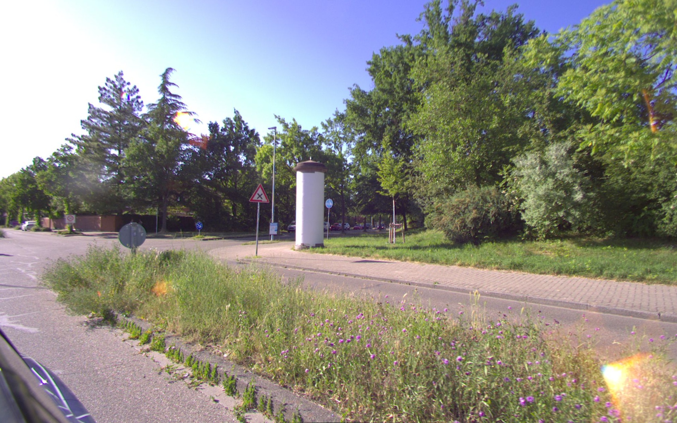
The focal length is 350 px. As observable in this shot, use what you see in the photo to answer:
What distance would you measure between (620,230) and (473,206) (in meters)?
4.77

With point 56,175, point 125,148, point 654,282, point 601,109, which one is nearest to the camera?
point 601,109

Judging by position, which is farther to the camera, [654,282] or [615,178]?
[615,178]

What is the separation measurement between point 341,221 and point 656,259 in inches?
1390

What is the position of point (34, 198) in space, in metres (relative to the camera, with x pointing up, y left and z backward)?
(1.61, 41.06, -48.37)

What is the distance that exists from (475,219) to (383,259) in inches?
161

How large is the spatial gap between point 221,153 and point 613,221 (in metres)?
40.5

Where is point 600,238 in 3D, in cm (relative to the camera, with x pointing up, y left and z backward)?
(-93, -901, -1188)

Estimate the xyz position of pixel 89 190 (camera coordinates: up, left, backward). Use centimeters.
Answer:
(204, 2606, -3759)

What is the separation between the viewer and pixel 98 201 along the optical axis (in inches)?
1536

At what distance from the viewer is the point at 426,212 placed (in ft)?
77.7

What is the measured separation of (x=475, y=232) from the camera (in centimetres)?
1413

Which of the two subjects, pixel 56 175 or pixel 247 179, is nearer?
pixel 56 175

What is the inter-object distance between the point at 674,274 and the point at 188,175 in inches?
1671

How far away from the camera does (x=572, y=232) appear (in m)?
13.0

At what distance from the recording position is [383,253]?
13.5 metres

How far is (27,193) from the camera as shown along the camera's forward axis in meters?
48.6

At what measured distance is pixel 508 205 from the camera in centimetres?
1431

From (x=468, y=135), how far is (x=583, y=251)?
34.2ft

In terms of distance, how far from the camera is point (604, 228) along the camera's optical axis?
12.0 m

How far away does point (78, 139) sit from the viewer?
126 ft

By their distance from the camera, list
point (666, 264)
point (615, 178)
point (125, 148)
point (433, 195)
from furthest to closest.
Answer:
point (125, 148) > point (433, 195) > point (615, 178) > point (666, 264)

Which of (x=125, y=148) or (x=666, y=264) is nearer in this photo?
(x=666, y=264)
